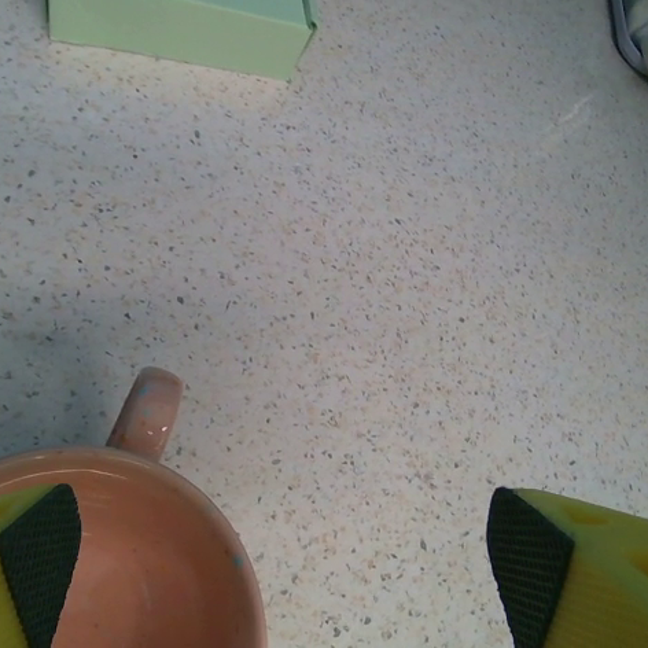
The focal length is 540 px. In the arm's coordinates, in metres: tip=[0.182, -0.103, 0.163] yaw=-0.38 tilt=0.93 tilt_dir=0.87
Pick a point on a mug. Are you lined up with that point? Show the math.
Mug: at (164, 578)
Where the gripper would land if it went straight down: (167, 525)
Offset right in the image ≈ 0.005 m
Offset up in the image ≈ -0.018 m
Image right, in the arm's axes = (cos(yaw), sin(yaw)) = (cos(-0.38), sin(-0.38)) = (0.929, -0.371)
Image up, in the arm's axes = (-sin(yaw), cos(yaw)) = (0.371, 0.929)
Move = offset right × image right + offset up × image up = 0.005 × (0.929, -0.371) + (-0.018) × (0.371, 0.929) = (-0.002, -0.019) m
New position = tip + move = (0.182, -0.103) + (-0.002, -0.019) = (0.180, -0.122) m
Distance to move = √((-0.002)² + (-0.019)²) = 0.019 m
Lined up (within 0.02 m)? 0.019 < 0.02, so yes
